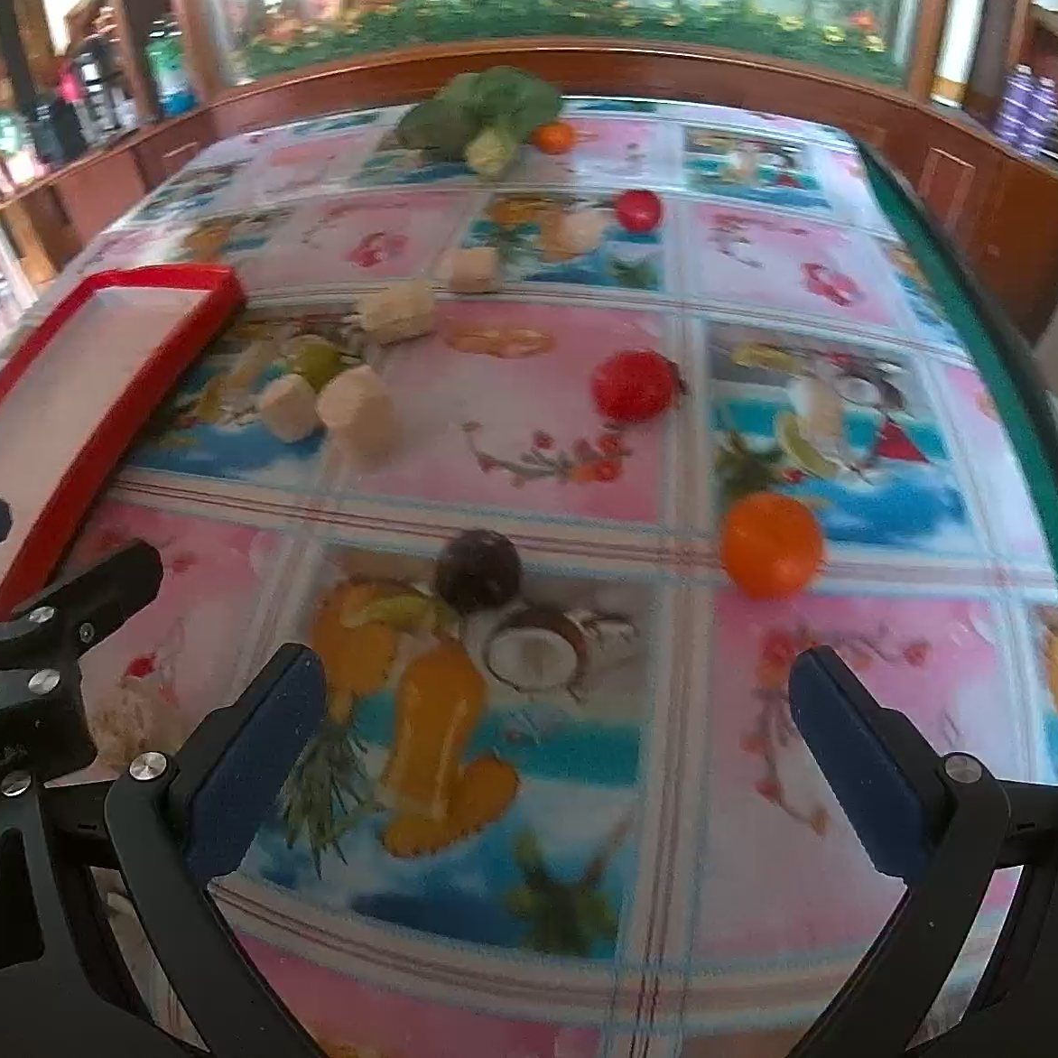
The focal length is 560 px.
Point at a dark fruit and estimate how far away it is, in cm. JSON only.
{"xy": [479, 569], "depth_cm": 17.1}
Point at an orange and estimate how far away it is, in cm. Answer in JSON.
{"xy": [771, 544], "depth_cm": 16.3}
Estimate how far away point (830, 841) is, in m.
0.128
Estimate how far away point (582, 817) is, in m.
0.140
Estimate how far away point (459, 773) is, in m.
0.149
